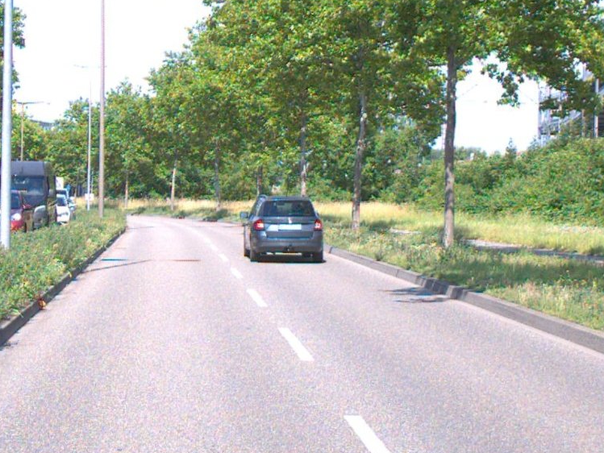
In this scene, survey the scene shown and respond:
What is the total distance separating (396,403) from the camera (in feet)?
33.1

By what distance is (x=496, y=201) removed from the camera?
6645 cm

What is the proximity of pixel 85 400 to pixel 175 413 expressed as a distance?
963mm

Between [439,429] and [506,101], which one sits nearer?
[439,429]

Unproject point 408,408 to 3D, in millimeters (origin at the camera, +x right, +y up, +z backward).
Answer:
(791, -1300, -9889)

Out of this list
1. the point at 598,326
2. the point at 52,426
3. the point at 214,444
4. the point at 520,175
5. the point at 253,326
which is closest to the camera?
the point at 214,444

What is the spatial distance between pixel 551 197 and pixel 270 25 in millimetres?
20187

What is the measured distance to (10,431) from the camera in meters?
8.59

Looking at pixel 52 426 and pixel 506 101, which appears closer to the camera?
pixel 52 426

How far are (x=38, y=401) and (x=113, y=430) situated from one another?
4.63 feet

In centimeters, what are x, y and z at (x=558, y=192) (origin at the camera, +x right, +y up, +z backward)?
(1169, 151, -6062)

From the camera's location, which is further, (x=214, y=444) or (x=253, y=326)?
(x=253, y=326)

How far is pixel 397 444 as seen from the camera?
837cm

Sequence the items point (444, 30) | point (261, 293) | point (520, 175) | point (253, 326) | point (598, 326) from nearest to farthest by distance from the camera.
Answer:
point (598, 326)
point (253, 326)
point (261, 293)
point (444, 30)
point (520, 175)

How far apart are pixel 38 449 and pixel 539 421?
3.57m

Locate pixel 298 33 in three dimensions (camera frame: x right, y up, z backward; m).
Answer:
(-0.12, 6.20, -43.76)

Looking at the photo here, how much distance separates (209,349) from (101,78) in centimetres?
4344

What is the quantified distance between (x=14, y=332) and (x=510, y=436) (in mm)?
7112

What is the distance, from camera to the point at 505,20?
2817 centimetres

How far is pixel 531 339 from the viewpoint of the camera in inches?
575

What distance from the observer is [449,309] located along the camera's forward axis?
59.8ft

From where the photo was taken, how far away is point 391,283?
23.6m

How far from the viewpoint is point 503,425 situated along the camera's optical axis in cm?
913
